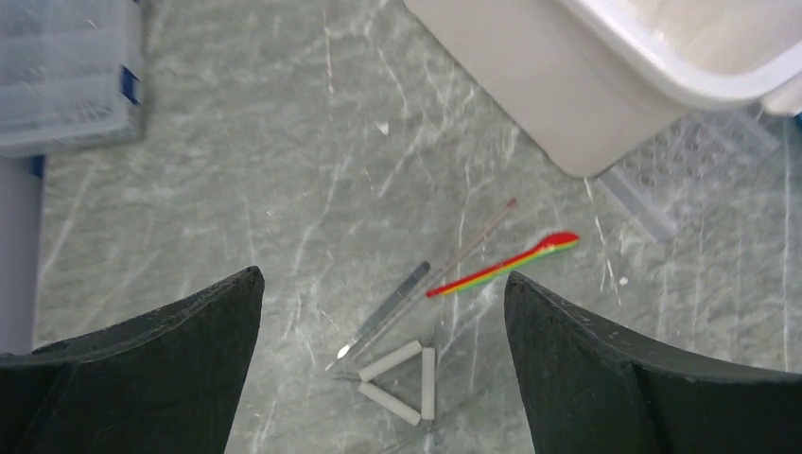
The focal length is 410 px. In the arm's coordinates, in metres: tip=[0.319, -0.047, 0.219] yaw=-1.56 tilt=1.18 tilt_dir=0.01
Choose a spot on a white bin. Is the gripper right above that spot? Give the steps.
White bin: pixel (594, 68)
Going straight down, the gripper lands at: (391, 320)
Offset right in the image ≈ 0.128 m
Offset up in the image ≈ 0.148 m
Image right, in the arm's axes = (cos(yaw), sin(yaw)) = (cos(-1.56), sin(-1.56)) = (0.011, -1.000)
Image up, in the arm's axes = (-sin(yaw), cos(yaw)) = (1.000, 0.011)
Move = offset right × image right + offset up × image up = 0.128 × (0.011, -1.000) + 0.148 × (1.000, 0.011) = (0.149, -0.126) m
New position = tip + move = (0.319, -0.047) + (0.149, -0.126) = (0.468, -0.173) m
Length of the move = √(0.149² + (-0.126)²) = 0.195 m
Lined up (within 0.02 m)? 0.195 ≥ 0.02, so no
